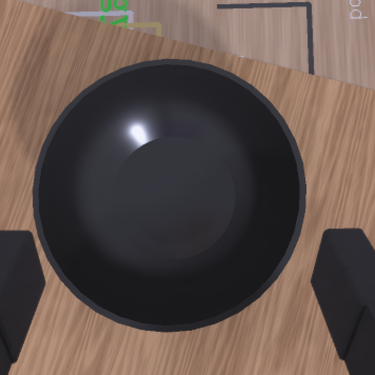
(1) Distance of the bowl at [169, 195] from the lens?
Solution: 8.6 in.
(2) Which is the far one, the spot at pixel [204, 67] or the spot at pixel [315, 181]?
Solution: The spot at pixel [315, 181].
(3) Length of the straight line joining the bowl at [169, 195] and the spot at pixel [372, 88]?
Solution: 5.2 in.
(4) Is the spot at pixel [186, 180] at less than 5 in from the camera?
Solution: No.
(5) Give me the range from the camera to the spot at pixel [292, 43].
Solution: 9.0 in.
